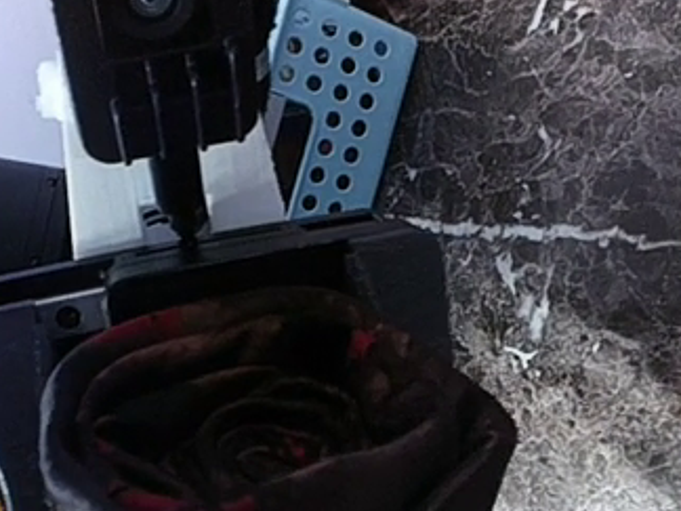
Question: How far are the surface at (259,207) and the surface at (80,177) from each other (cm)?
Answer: 4.1 cm

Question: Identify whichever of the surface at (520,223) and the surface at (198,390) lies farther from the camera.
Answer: the surface at (520,223)

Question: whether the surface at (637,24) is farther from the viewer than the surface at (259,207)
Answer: yes

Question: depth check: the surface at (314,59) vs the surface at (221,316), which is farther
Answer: the surface at (314,59)

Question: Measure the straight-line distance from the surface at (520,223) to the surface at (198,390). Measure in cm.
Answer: 19.4 cm

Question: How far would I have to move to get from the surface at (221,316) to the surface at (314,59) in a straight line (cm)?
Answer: 24.8 cm

